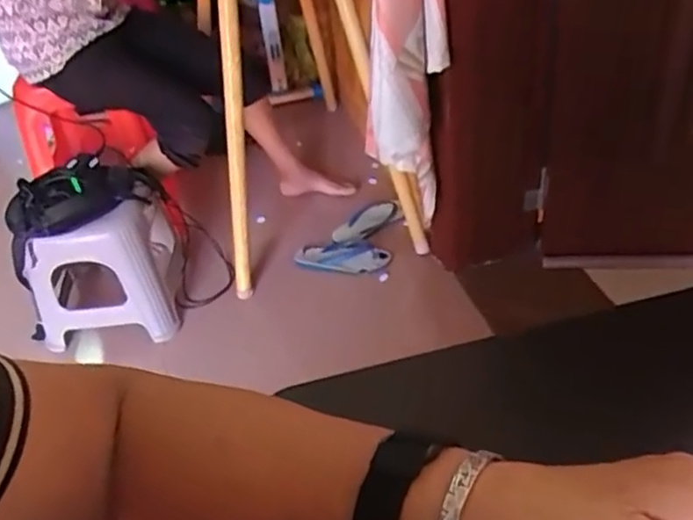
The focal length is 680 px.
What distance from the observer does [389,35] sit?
1.22 meters

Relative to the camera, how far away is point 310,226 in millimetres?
1906

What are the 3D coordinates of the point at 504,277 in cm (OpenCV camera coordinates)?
(41.5, 4.5, 178.6)

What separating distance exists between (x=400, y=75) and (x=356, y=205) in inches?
28.28

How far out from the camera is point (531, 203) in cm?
165.4

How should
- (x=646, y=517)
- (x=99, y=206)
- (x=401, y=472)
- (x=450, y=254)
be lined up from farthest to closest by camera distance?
1. (x=450, y=254)
2. (x=99, y=206)
3. (x=401, y=472)
4. (x=646, y=517)

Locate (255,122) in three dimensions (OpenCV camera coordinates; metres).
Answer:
(-0.263, -0.396, 1.960)

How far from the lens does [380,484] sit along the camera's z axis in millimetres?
287

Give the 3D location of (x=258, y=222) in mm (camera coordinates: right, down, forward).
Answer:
(-254, -108, 1966)

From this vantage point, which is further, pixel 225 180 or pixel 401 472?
pixel 225 180

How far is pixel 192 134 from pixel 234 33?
0.33 metres

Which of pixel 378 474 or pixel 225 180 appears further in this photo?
pixel 225 180

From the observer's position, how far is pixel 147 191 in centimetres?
151.9

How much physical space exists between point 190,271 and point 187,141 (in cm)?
32.5

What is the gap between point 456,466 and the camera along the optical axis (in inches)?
11.19

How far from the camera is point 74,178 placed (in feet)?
4.78

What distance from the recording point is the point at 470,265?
180.1 cm

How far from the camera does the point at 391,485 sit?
0.28 meters

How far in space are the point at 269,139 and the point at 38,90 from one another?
63.2 cm

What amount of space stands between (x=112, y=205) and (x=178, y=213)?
11.30 inches

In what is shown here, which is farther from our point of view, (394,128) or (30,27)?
(30,27)

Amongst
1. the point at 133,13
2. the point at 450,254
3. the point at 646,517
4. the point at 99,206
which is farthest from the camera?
the point at 450,254

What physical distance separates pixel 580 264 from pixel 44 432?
4.986 feet
